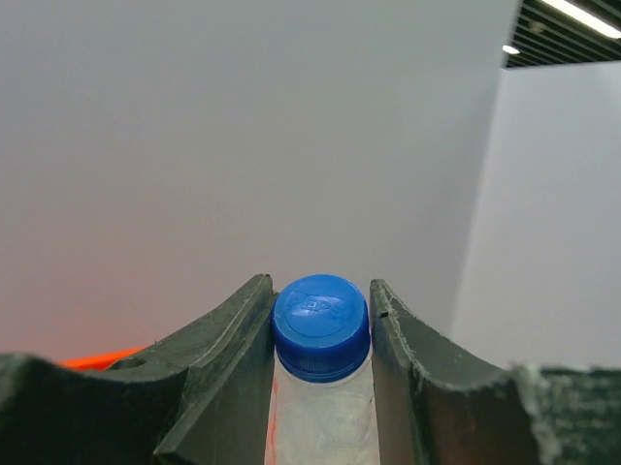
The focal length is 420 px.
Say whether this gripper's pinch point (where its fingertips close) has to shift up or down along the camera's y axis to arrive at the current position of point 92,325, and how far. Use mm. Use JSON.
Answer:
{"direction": "down", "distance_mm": 130}

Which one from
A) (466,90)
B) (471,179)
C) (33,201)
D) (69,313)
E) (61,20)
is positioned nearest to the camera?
(61,20)

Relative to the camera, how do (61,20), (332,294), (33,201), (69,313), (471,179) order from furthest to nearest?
(471,179) → (69,313) → (33,201) → (61,20) → (332,294)

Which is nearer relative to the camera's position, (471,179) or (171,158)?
(171,158)

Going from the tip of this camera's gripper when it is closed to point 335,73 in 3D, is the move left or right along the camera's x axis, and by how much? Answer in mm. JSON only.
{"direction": "right", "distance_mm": 42}

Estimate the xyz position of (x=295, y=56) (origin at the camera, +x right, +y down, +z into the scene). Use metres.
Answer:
(-0.024, -0.300, 0.720)

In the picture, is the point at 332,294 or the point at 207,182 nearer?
the point at 332,294

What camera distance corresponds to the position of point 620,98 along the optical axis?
0.749 metres

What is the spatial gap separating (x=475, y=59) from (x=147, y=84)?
681mm

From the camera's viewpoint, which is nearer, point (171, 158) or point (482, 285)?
point (171, 158)

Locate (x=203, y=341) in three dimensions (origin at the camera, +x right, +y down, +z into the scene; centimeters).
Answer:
(-2.4, 2.5, 9.8)

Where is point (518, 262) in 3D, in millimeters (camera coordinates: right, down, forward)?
(474, 67, 922)

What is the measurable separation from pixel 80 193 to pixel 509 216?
2.821ft

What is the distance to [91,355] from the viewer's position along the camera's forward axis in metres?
0.698

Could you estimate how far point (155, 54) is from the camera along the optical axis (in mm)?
628

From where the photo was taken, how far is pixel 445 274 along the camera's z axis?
101.3 cm

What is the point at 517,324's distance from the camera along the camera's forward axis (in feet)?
3.016

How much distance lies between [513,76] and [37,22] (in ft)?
3.002

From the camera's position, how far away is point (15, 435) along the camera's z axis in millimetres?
31

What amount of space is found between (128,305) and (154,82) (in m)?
0.356

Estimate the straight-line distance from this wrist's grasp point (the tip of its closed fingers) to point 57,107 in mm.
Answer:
599

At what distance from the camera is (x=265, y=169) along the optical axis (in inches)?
29.50

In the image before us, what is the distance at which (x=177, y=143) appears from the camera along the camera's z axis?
0.675 metres

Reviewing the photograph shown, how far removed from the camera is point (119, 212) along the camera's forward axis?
2.187 feet

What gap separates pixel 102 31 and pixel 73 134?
0.481 feet

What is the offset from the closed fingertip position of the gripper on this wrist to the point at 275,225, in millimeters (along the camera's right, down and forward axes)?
(-68, -32, 636)

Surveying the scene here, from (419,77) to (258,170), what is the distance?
38.7cm
